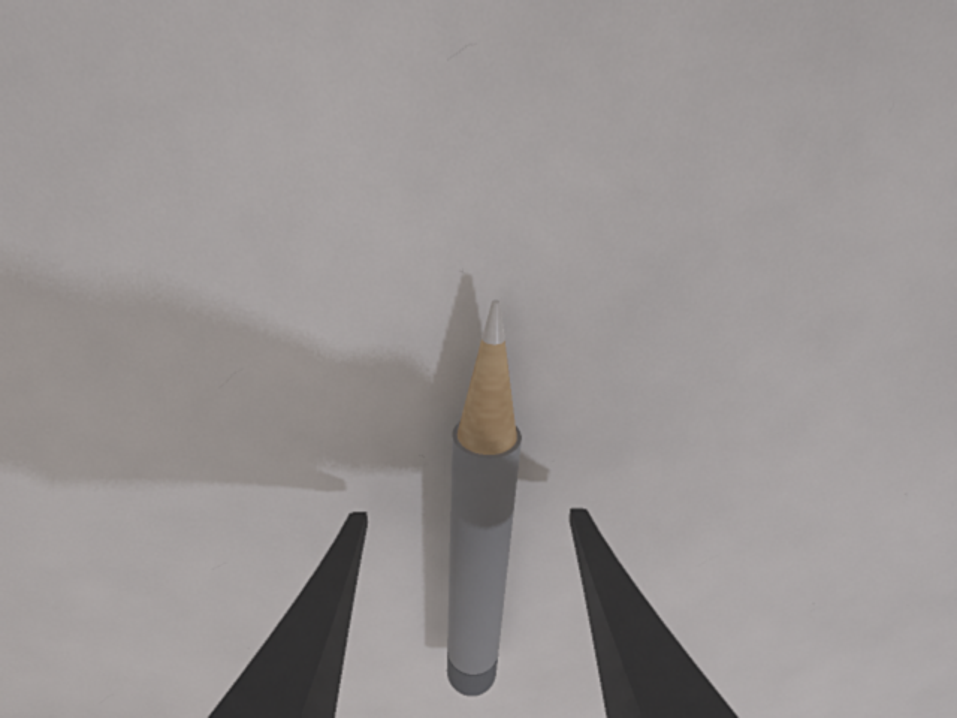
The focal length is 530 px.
Tell me the sideways distance I'd have to cover to line up with the surface at x=298, y=584. (in cm) Round it. Reply in plain English.
Should be 5 cm to the left.

How far the fingers are from the marker in cm? Round it. Reply in plain English.
1 cm, roughly.

Compute the x-y correction (end-effector frame, no approach) needed to point the gripper at the surface at x=645, y=284. (in cm) Round it. Reply in plain English.
4 cm to the right and 6 cm up should do it.

Tell me the up/down offset of the surface at x=298, y=584 relative to the end effector's line of sight in the wrist image. (in cm) Round it. Reply in plain English.
4 cm down.

Current distance from fingertips to the surface at x=745, y=322 in cm? Round it. Reply in plain English.
9 cm away.

How much farther forward along the gripper's pointing direction is the surface at x=298, y=584 than the fingertips in cm? Round it. Reply in plain English.
That'd be 1 cm.

